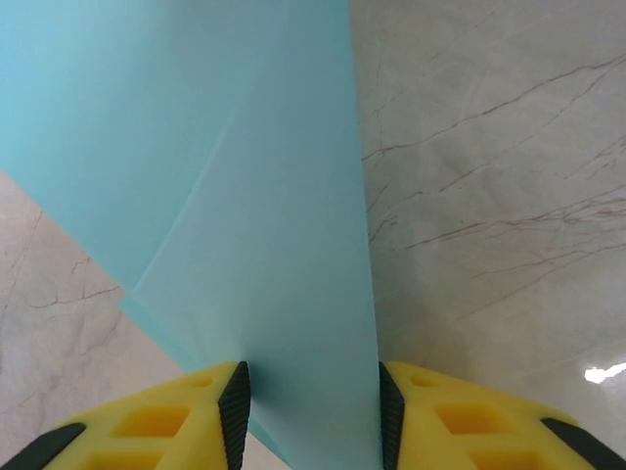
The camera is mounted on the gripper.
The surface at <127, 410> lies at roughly 6.7 centimetres from the camera.
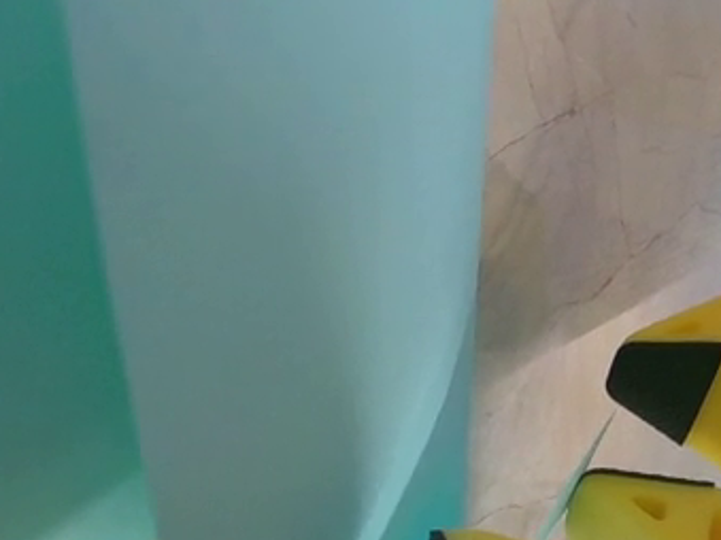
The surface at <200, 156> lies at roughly 9.4 centimetres from the camera.
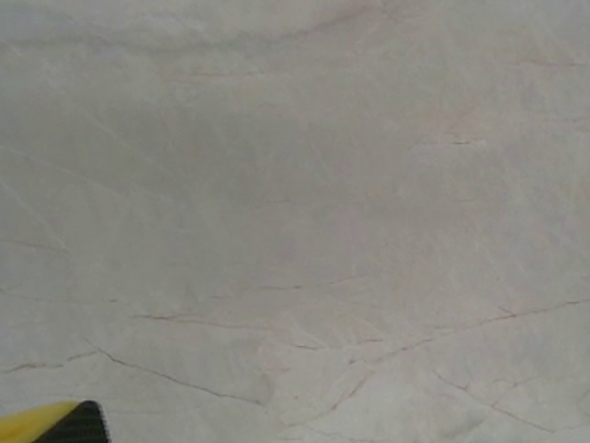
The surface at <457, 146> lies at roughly 26.5 centimetres from the camera.
